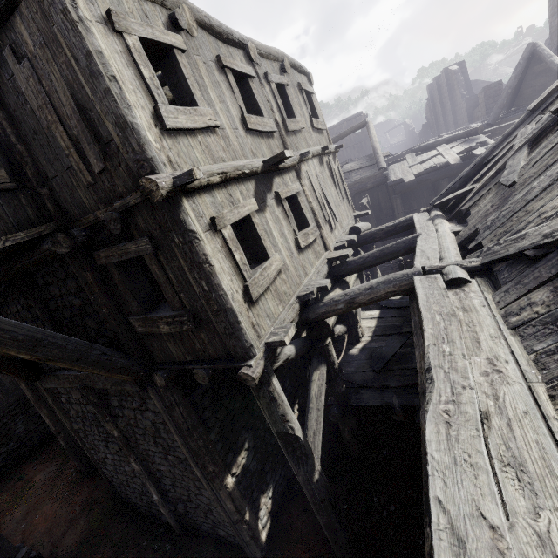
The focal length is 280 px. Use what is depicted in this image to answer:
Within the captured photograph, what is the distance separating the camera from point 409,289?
4.77 meters

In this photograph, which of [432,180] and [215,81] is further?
[432,180]

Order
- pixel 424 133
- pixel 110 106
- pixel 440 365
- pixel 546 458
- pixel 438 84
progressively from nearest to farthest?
pixel 546 458 < pixel 440 365 < pixel 110 106 < pixel 438 84 < pixel 424 133

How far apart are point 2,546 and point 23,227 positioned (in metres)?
8.55

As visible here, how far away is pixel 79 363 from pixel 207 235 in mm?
2853

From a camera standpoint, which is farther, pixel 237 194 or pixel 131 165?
pixel 237 194

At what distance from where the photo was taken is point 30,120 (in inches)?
158

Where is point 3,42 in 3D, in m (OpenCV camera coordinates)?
(-3.68, -3.16, 3.73)

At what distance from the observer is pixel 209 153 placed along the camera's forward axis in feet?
14.9

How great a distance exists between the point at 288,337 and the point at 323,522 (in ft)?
11.8

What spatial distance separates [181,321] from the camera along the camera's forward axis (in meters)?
4.32

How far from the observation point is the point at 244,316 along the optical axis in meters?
4.21

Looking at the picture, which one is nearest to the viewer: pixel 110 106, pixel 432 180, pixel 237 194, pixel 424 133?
pixel 110 106

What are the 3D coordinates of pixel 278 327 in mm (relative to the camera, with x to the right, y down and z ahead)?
(-7, 817, 4711)

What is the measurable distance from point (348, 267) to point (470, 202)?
3052mm

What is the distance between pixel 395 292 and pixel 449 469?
325cm

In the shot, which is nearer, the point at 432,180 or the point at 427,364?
the point at 427,364

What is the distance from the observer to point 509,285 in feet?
11.3

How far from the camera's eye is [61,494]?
977cm

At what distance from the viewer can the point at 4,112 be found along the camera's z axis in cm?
418

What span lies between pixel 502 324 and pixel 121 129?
16.4 ft

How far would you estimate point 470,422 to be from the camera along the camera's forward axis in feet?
7.22

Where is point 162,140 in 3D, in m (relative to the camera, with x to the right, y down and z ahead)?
(-1.56, -1.85, 3.74)
